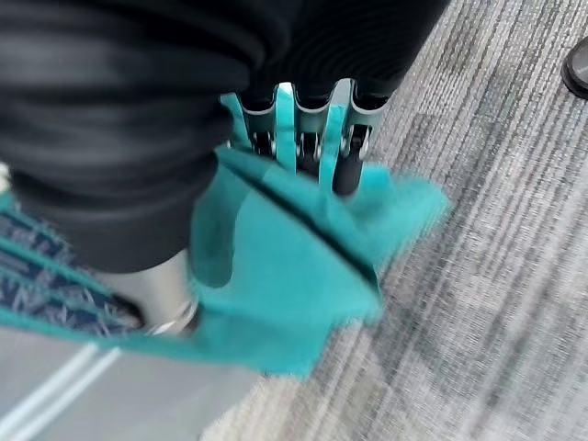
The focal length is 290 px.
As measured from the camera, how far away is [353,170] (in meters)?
0.150

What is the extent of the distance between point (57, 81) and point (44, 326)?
79mm

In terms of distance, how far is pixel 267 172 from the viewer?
0.130m

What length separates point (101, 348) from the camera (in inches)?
4.54

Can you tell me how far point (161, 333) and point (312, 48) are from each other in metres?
0.117

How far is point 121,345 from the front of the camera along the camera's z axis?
4.36 inches

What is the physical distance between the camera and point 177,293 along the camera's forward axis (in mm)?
115

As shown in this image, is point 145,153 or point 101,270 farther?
point 101,270

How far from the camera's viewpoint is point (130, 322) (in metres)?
0.109

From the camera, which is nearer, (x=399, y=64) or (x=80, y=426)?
(x=399, y=64)

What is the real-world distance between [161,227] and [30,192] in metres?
0.027

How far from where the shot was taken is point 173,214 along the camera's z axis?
0.073 meters

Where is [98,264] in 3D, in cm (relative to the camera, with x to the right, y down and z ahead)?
(-5.3, 0.9, 8.5)

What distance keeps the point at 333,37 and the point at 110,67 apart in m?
0.046

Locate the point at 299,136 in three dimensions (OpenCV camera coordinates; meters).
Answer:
(0.010, -0.046, 0.137)

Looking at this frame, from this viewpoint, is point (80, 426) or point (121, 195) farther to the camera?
point (80, 426)

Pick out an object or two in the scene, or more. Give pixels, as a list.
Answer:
- navy-patterned fabric (51, 299)

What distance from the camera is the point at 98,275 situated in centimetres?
9.1
